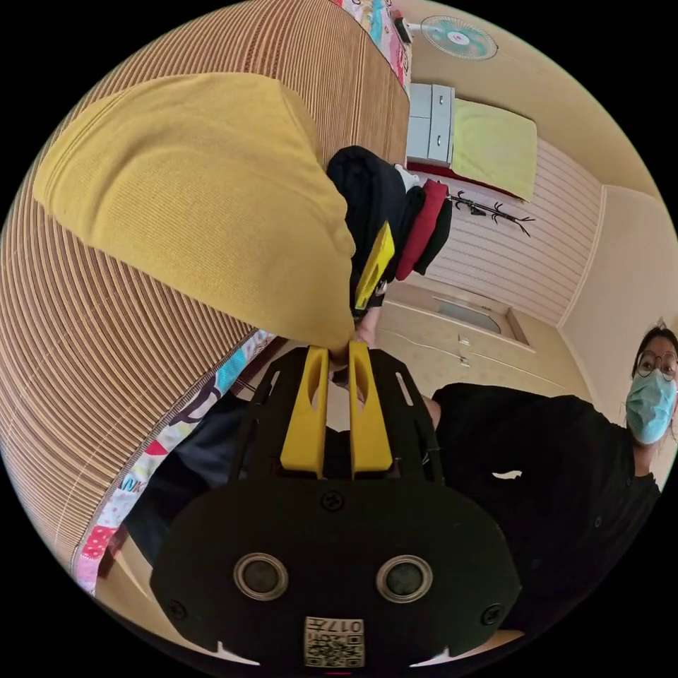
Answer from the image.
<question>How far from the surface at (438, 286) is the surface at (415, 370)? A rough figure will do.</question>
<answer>168 centimeters</answer>
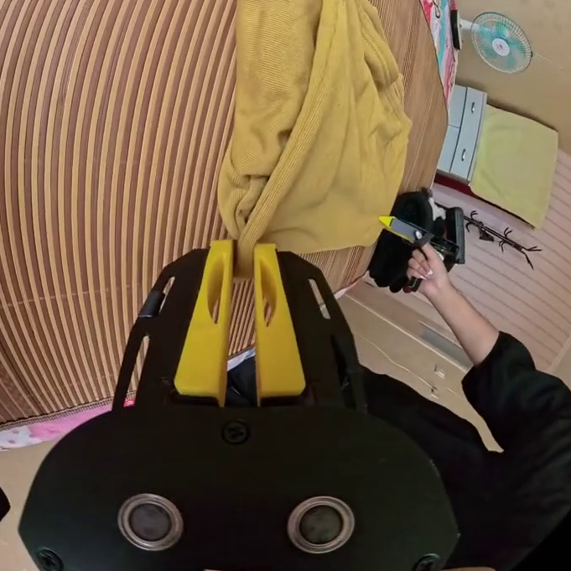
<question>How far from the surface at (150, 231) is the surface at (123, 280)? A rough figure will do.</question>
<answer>4 centimeters</answer>
